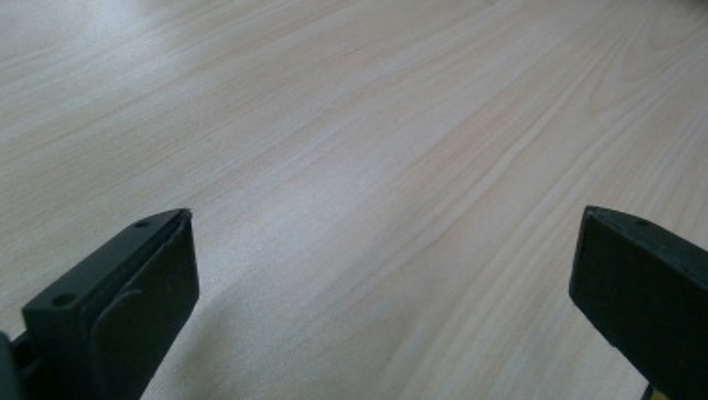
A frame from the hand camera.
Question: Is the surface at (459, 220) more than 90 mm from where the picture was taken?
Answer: yes

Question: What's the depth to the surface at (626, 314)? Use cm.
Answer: about 8.1 cm

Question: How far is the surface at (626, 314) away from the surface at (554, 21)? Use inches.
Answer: about 7.9 in

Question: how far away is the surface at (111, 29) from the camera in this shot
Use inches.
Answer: about 6.3 in

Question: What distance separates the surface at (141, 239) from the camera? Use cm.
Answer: about 7.3 cm

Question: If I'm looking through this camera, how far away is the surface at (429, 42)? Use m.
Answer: about 0.197 m

